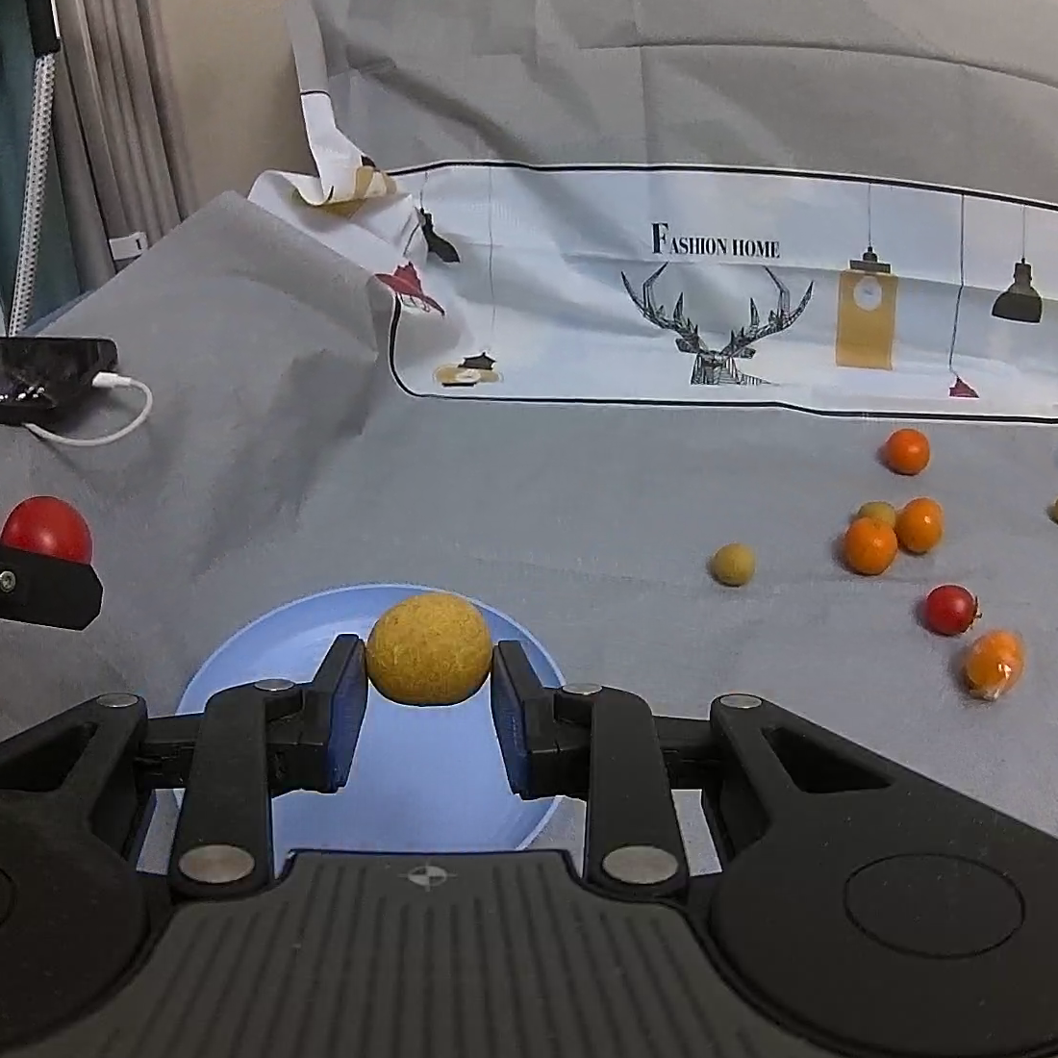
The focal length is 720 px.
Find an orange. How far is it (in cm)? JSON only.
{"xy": [871, 541], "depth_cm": 40.8}
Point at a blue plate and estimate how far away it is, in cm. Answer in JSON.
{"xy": [428, 776], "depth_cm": 33.0}
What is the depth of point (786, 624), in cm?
39.3
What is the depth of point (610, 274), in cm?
67.1
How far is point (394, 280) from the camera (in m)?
0.627
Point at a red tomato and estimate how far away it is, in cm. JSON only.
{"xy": [43, 524], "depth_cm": 18.6}
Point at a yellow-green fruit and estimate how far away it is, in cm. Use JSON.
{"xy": [428, 650], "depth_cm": 13.3}
